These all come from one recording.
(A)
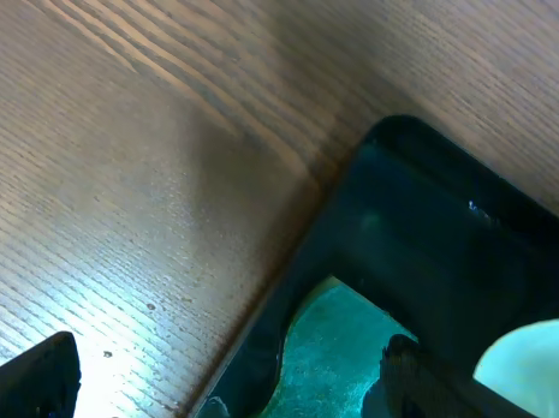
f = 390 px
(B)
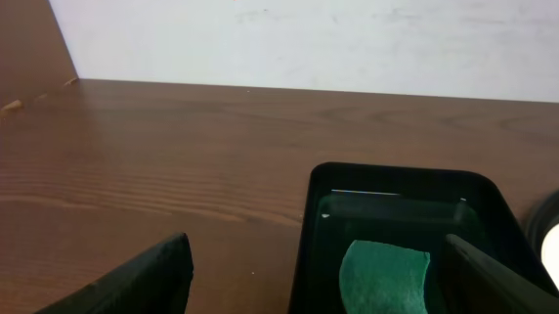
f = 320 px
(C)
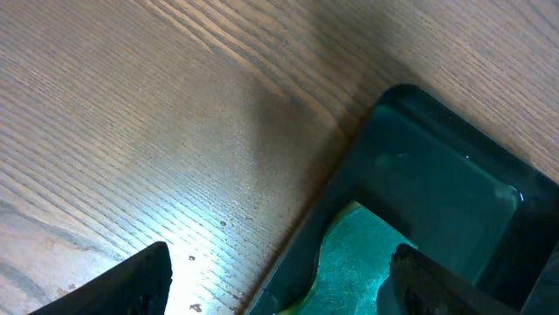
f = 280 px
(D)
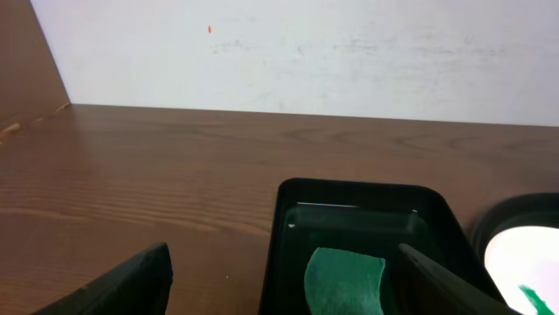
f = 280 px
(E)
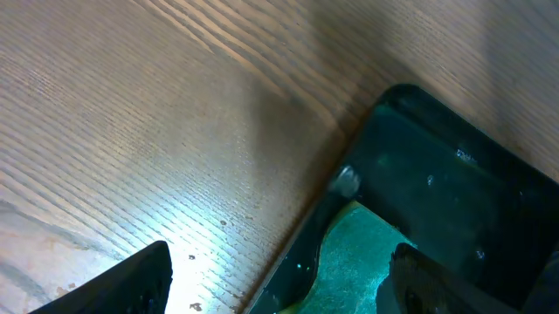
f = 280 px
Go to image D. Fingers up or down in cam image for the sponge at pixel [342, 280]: down
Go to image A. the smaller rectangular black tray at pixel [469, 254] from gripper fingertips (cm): 23.2
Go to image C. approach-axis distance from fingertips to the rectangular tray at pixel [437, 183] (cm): 15.3
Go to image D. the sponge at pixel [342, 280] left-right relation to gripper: right
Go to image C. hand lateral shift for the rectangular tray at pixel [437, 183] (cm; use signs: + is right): 14.4
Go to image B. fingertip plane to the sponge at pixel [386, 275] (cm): 9.3
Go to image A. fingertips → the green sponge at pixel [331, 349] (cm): 14.7
